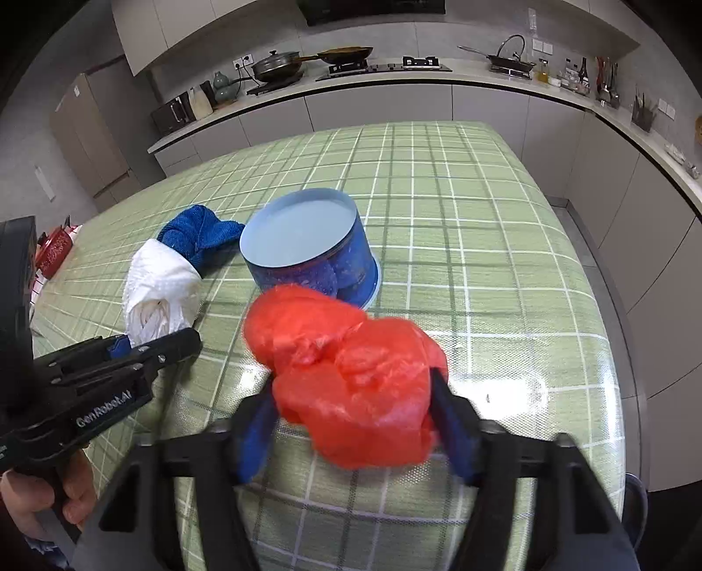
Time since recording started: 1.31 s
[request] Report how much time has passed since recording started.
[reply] 1.31 s have passed since recording started.
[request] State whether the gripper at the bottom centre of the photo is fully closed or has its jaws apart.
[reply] Its jaws are apart, with a red bundle between them.
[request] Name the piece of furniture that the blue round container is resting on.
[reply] The table
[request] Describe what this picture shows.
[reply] A gripper holds a crumpled red plastic bag over a table with a green checked cloth, with a blue round container, white and blue bundles, a second gripper and a curved kitchen counter also in view.
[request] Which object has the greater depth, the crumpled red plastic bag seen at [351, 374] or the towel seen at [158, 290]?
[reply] the towel
